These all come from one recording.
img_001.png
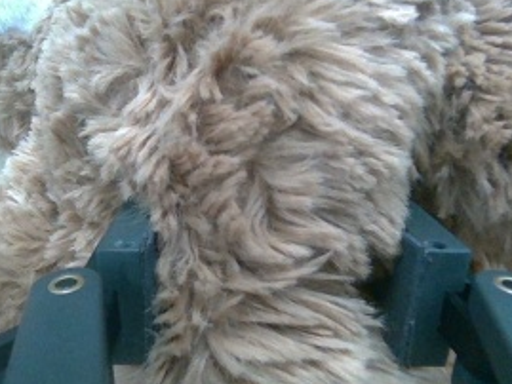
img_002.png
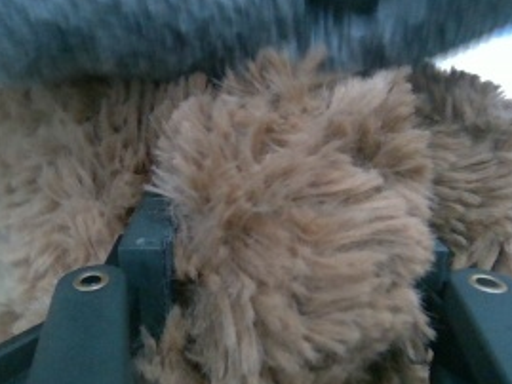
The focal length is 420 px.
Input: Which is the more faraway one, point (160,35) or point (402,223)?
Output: point (160,35)
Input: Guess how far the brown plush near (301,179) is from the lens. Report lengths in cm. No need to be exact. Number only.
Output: 8
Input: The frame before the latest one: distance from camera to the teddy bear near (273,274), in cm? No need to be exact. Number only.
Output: 8
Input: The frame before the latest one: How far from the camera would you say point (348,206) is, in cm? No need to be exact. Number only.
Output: 8
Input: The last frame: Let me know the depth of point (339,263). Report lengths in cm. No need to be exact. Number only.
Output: 7
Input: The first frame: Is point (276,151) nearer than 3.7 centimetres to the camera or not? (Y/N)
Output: N
